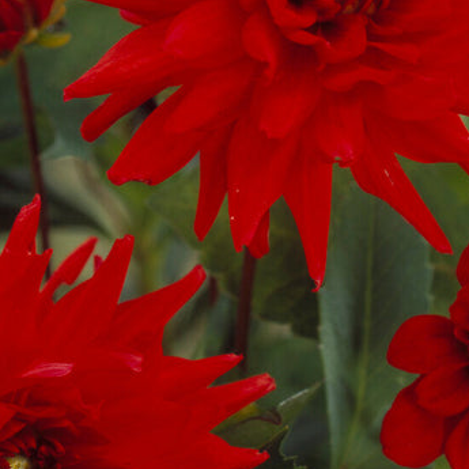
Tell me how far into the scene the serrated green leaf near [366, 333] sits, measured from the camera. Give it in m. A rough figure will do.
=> It's 0.44 m away.
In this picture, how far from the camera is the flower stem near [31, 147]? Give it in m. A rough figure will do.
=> Around 0.45 m.
